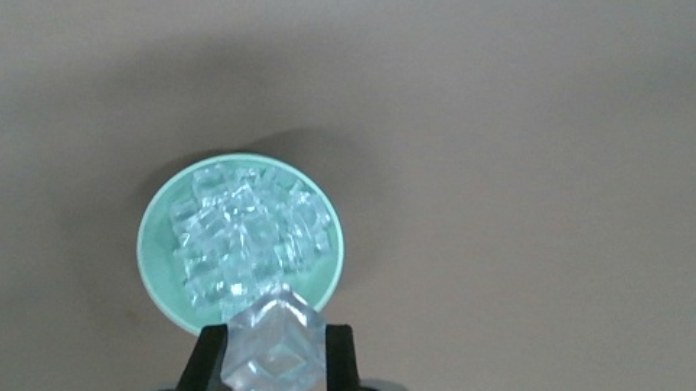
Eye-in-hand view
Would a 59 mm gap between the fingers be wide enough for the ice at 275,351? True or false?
true
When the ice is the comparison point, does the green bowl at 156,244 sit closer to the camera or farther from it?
farther
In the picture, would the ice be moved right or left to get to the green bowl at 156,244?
left
